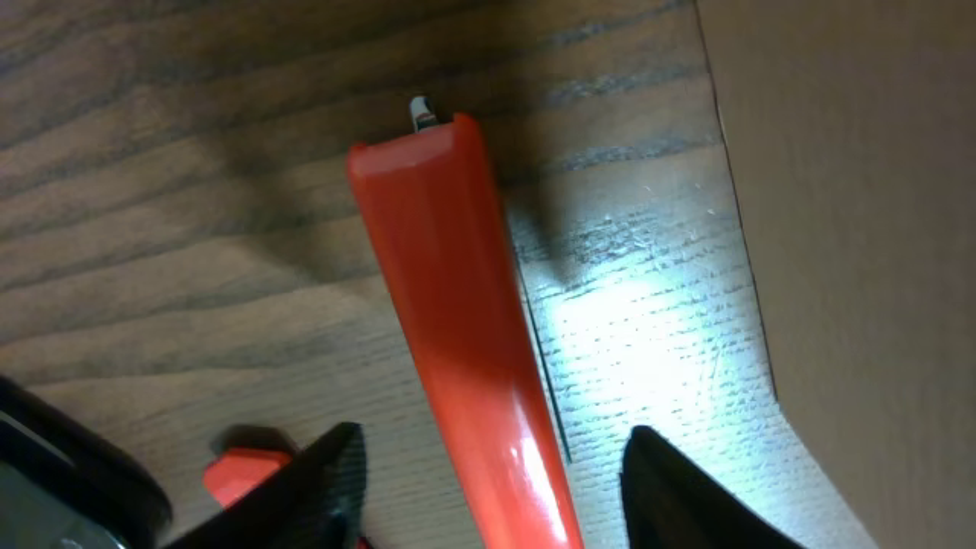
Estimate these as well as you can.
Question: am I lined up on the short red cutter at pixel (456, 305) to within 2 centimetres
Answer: No

